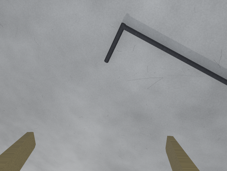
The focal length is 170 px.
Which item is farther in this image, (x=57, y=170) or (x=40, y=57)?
(x=57, y=170)

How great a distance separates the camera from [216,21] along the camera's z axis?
0.098 metres

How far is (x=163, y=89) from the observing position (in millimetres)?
130

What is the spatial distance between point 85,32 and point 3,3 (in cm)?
6.4

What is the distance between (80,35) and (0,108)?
0.457 feet

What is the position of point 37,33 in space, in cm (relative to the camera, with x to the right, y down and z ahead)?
(-5.8, -3.9, 13.0)

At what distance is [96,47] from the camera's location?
0.409 ft

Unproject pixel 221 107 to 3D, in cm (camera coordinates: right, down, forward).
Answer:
(8.0, 1.6, 12.6)

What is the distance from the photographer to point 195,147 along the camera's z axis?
0.504 ft

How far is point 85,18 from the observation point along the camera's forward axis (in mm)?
115

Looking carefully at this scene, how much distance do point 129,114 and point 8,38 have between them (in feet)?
0.392

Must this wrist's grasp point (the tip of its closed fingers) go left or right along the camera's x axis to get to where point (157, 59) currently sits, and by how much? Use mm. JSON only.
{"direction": "right", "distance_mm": 39}

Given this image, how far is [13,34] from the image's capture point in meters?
0.136

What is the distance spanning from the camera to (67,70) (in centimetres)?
14.2

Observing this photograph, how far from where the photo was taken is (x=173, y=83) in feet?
0.411

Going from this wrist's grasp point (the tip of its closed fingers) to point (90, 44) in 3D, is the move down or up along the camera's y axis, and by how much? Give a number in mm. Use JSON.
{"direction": "up", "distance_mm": 62}

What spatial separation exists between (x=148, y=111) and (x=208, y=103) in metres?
0.046

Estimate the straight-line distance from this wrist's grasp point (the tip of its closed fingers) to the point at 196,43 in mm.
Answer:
85

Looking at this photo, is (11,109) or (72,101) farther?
(11,109)

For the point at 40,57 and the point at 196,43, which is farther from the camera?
the point at 40,57

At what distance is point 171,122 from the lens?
0.145 metres

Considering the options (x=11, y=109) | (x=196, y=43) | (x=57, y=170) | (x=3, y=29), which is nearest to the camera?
(x=196, y=43)

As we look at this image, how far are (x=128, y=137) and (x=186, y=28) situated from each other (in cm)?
11.1

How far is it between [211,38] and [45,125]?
0.175 meters

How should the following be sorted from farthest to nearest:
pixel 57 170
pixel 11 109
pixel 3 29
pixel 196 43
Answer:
pixel 57 170, pixel 11 109, pixel 3 29, pixel 196 43

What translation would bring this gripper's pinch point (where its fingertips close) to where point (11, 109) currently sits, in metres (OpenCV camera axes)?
(-0.105, -0.007, 0.086)

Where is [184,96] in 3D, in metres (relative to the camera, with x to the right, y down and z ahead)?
(0.054, 0.009, 0.129)
